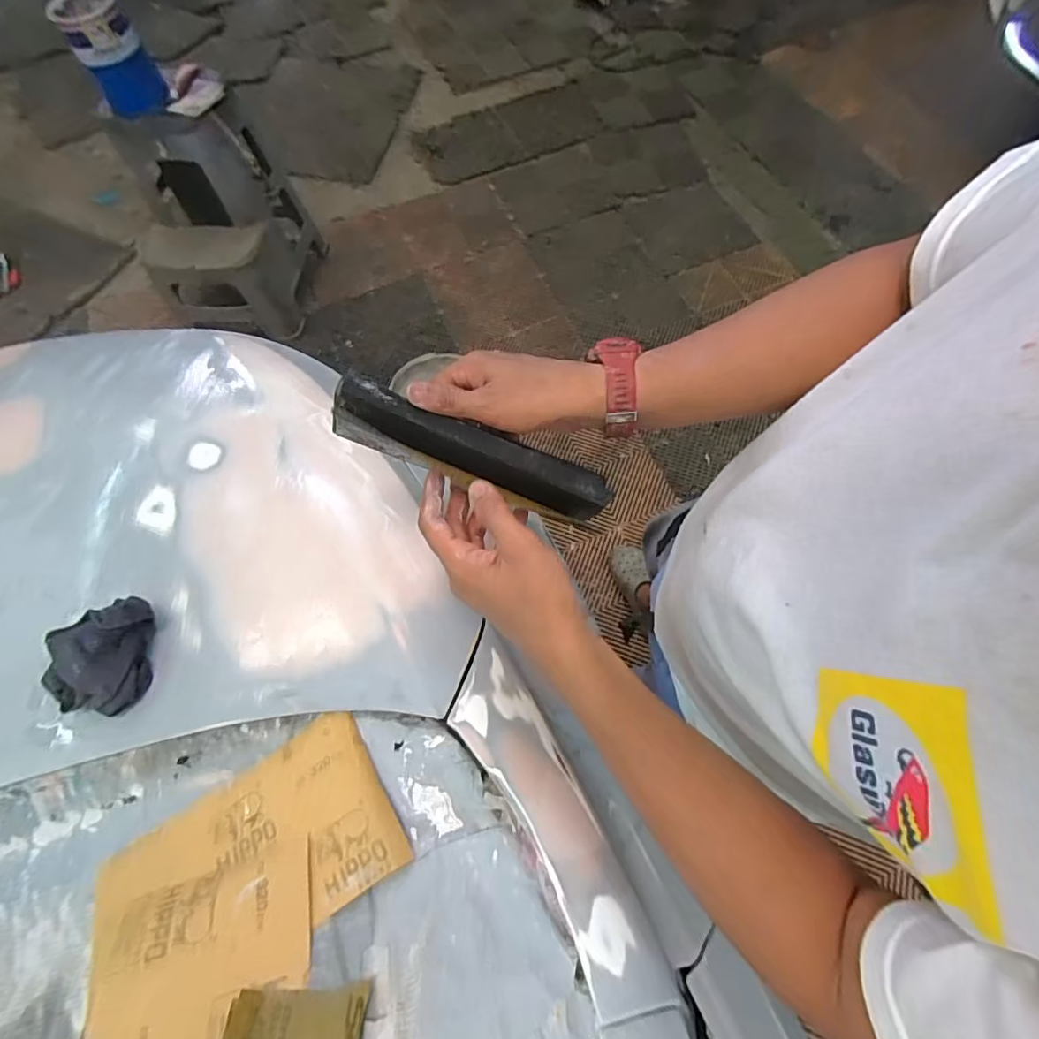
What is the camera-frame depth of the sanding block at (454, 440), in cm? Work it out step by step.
Edge pixels: (334, 400), (606, 507)
Real span parallel to the image plane ~ 24.1 cm
Span in pixels = sqrt((606 - 334)**2 + (507 - 400)**2) = 292 px
Focal length ~ 530 px
Depth = focal length * real span / span in pixels = 530 * 24.1 / 292 = 43.7 cm
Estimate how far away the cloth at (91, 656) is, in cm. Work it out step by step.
Edge pixels: (114, 601), (113, 717)
Real span parallel to the image plane ~ 10.6 cm
Span in pixels = sqrt((114 - 113)**2 + (717 - 601)**2) = 116 px
Depth = focal length * real span / span in pixels = 530 * 10.6 / 116 = 48.4 cm
